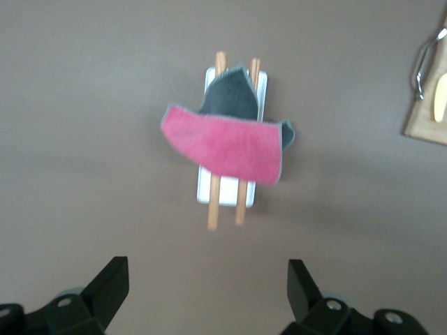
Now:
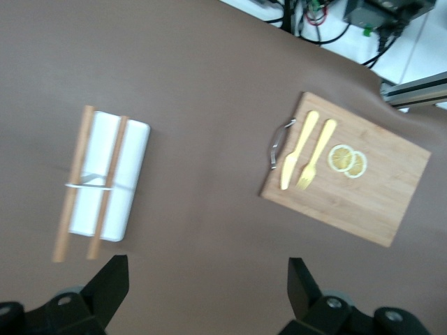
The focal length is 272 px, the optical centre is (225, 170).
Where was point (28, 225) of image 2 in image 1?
[159, 200]
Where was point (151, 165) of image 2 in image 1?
[273, 119]
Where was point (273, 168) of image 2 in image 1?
[419, 97]
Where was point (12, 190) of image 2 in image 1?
[140, 167]
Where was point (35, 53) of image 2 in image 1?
[136, 18]
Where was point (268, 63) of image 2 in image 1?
out of view
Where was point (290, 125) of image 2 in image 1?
[442, 38]
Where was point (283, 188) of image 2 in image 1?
[437, 120]
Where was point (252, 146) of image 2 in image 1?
[389, 76]
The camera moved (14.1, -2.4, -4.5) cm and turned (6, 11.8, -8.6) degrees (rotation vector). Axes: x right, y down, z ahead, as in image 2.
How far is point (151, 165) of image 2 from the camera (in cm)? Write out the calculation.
Same point in image 1: (273, 119)
Lens distortion: small
With the camera's turn undone = (273, 119) rotated by (-6, -11.8, 8.6) degrees = (221, 152)
Shift in x = 221 - 151 = 70 px
Pixels from centre = 221 - 225 = -4 px
Depth = (focal length * move right - pixels from centre * move ahead) / shift = (272 * 14.1 - (-4) * (-4.5)) / 70 = (3835.2 - 18) / 70 = 3817.2 / 70 = 54.5 cm
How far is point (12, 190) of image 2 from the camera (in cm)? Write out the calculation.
Same point in image 1: (140, 167)
Lens distortion: small
With the camera's turn undone = (140, 167) rotated by (-6, -11.8, 8.6) degrees = (73, 178)
Shift in x = 73 - 12 = 61 px
Pixels from centre = 73 - 225 = -152 px
Depth = (focal length * move right - pixels from centre * move ahead) / shift = (272 * 14.1 - (-152) * (-4.5)) / 61 = (3835.2 - 684) / 61 = 3151.2 / 61 = 51.7 cm
